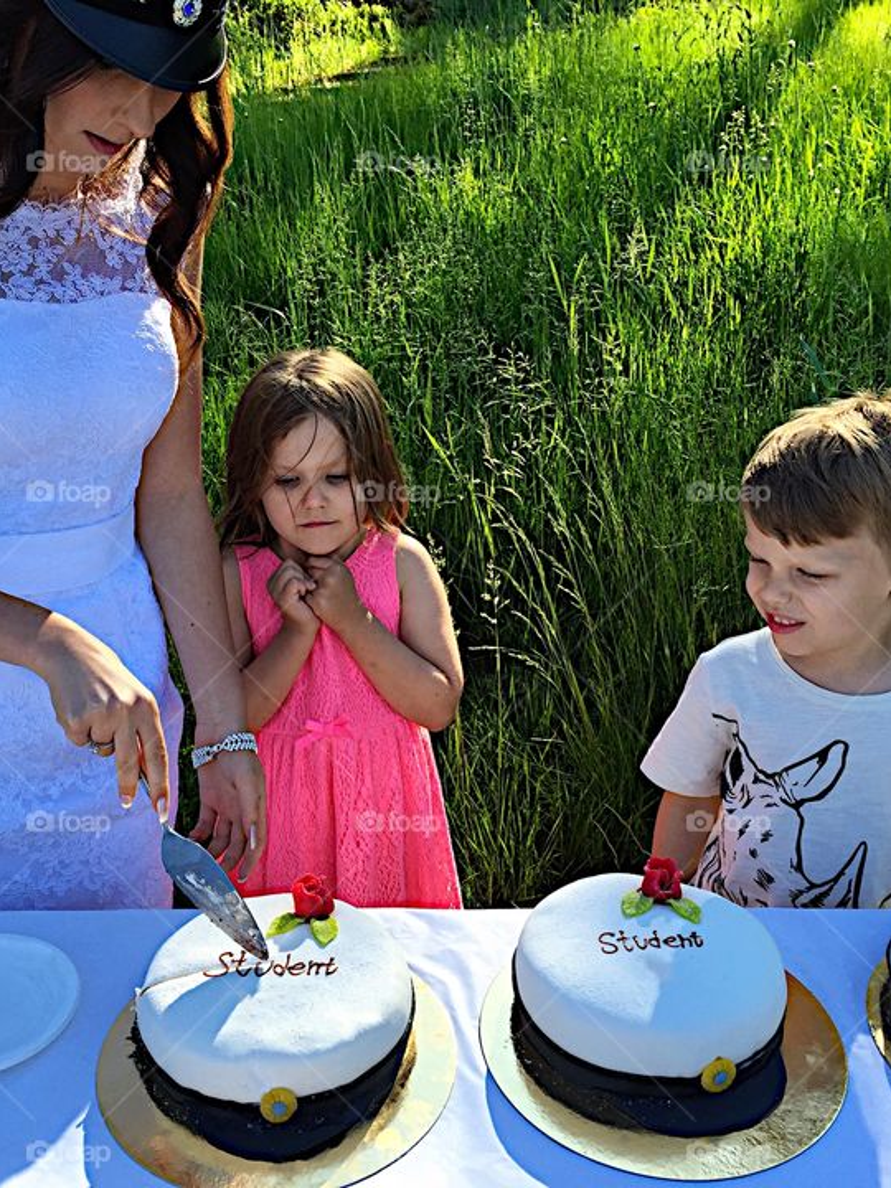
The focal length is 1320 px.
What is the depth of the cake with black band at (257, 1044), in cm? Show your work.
Edges: (133, 1028), (411, 1028)
Real size ≈ 22.6 cm
Size in the image = 411 − 133 = 278 px
Distance from the camera = focal length × real size ÷ size in the image = 1320 × 22.6 ÷ 278 = 107.3 cm
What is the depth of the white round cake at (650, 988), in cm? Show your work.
Edges: (514, 981), (786, 981)
Real size ≈ 22.5 cm
Size in the image = 786 − 514 = 272 px
Distance from the camera = focal length × real size ÷ size in the image = 1320 × 22.5 ÷ 272 = 109.2 cm
